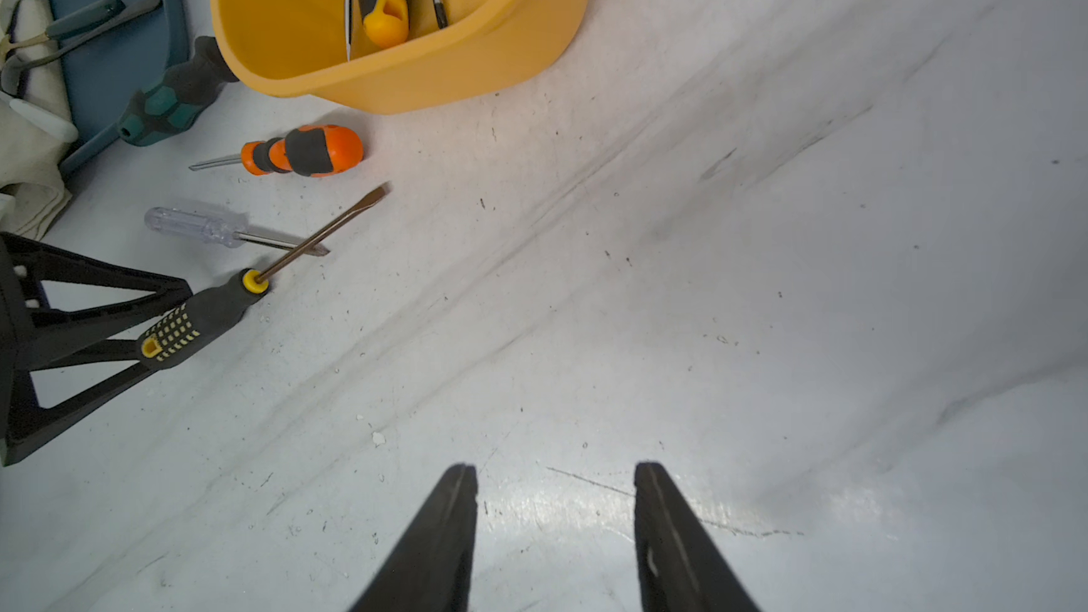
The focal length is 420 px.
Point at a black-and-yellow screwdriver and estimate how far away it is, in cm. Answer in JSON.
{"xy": [209, 313], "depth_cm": 24.3}
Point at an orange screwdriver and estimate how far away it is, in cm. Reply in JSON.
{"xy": [318, 150], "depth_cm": 21.3}
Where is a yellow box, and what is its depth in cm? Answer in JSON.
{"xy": [514, 9], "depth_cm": 13.2}
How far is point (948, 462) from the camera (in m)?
0.139
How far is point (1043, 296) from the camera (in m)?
0.132
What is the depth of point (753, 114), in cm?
16.4
